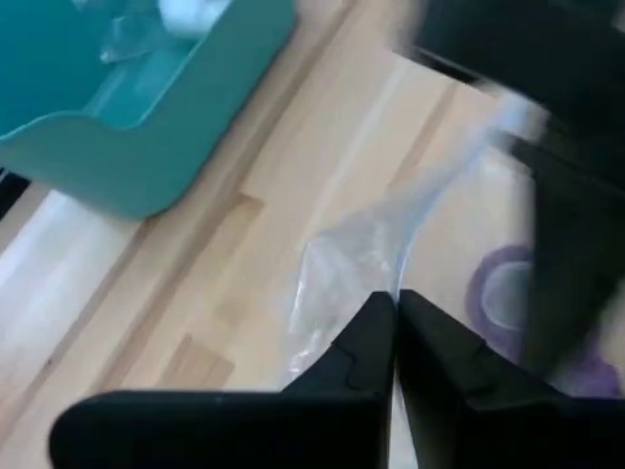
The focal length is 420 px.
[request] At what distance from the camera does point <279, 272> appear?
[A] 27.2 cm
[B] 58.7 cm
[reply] A
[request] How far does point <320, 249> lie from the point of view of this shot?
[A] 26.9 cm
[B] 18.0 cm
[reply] A
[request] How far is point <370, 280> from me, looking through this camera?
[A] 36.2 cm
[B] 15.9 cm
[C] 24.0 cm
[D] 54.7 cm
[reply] C
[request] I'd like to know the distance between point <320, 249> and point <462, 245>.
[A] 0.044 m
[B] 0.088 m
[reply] B
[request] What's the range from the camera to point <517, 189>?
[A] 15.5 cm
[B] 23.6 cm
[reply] B
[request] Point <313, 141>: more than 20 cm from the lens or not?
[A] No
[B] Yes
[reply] B
